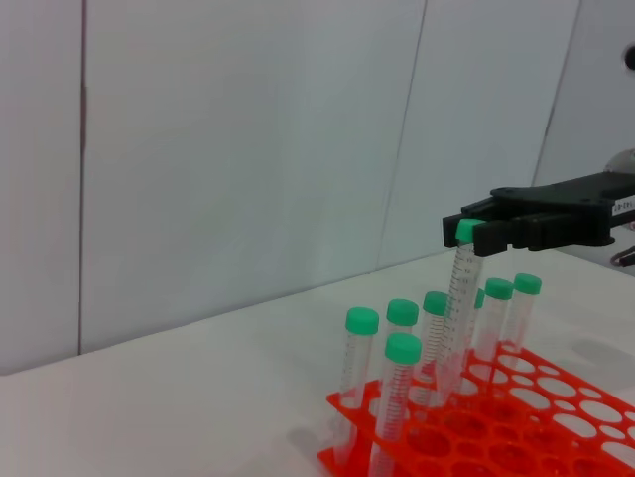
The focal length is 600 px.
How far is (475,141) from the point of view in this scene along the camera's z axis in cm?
85.0

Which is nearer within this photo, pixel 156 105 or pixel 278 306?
pixel 156 105

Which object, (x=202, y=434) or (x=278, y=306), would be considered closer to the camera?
(x=202, y=434)

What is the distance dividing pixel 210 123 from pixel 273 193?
110 mm

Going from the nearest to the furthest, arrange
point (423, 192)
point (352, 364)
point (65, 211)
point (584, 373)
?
point (352, 364)
point (65, 211)
point (584, 373)
point (423, 192)

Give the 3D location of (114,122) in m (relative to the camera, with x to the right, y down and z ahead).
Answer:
(-0.156, -0.094, 0.484)

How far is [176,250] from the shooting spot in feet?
1.85

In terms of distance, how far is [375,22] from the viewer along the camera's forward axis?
2.100ft

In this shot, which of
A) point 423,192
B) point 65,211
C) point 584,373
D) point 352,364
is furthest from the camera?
point 423,192

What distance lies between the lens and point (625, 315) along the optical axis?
768 mm

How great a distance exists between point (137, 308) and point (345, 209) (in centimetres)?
27.0

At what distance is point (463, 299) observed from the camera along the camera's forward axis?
393 millimetres

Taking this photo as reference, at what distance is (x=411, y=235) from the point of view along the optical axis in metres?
0.82

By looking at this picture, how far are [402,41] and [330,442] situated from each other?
17.53 inches

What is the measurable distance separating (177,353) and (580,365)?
0.40 meters

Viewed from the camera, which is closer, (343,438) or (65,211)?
(343,438)

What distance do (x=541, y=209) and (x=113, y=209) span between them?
0.33 meters

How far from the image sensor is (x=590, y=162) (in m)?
0.95

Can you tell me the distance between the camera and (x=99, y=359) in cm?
51.3

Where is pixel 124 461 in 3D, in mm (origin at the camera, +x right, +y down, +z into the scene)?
(-123, 146, 402)

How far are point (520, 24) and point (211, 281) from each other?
55.5cm

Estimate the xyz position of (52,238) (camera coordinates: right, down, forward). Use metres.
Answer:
(-0.205, -0.002, 0.483)

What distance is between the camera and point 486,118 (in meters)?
0.85
